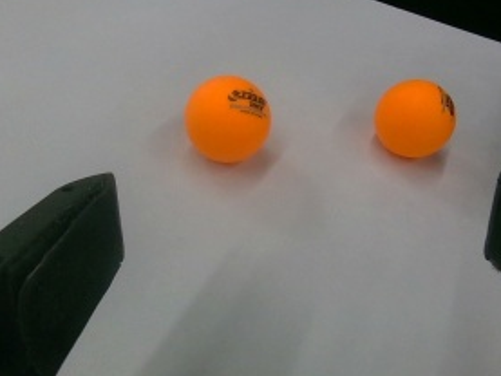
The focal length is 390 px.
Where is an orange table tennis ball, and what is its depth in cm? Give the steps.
Location: (228, 118)
Endpoints: (185, 119), (270, 119)
Span in pixels = 270 − 185 = 85 px
Real span ≈ 3.7 cm
Distance = focal length × real span / span in pixels = 390 × 3.7 / 85 = 17.0 cm
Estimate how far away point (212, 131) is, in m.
0.168
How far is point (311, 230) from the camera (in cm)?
17.0
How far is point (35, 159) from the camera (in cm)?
17.8
